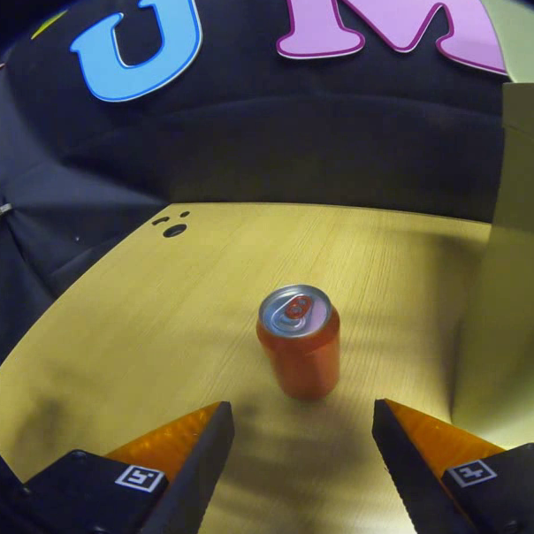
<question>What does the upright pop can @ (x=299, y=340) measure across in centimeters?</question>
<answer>5.5</answer>
